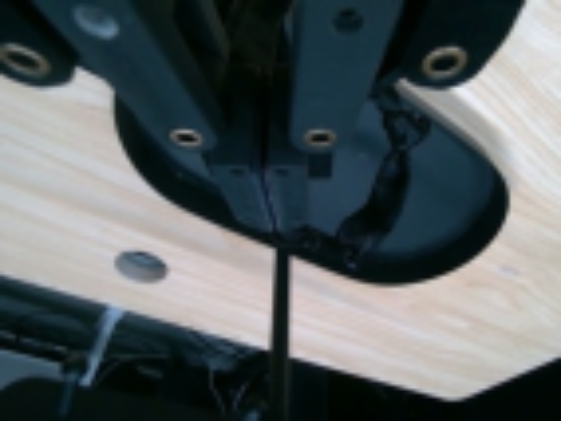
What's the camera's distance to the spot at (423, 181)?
About 29.6 cm from the camera.
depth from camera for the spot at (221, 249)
36.2 cm or so.
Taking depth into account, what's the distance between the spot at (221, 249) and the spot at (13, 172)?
roughly 17.3 cm
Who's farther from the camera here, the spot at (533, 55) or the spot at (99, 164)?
The spot at (99, 164) is deeper.
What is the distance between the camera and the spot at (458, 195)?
Looks like 30.5 cm.
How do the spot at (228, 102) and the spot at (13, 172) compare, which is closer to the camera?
It's the spot at (228, 102).
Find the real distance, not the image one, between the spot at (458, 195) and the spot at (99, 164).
28.4 cm
